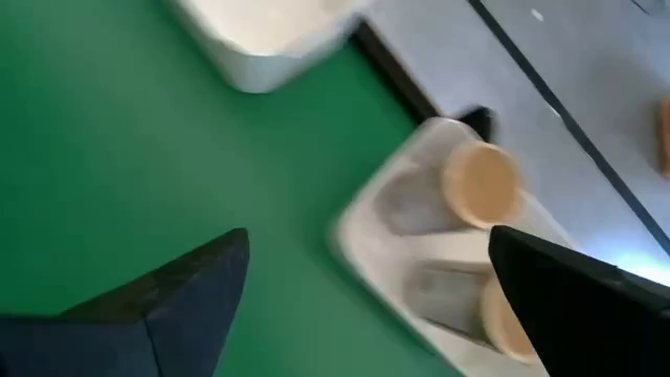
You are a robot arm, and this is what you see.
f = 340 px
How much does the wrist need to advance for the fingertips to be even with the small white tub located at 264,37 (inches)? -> About 9.9 inches
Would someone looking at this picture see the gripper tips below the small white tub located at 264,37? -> Yes
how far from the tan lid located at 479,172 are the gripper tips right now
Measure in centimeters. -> About 14.9 centimeters
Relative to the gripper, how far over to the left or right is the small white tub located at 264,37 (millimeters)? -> Left 75 millimeters
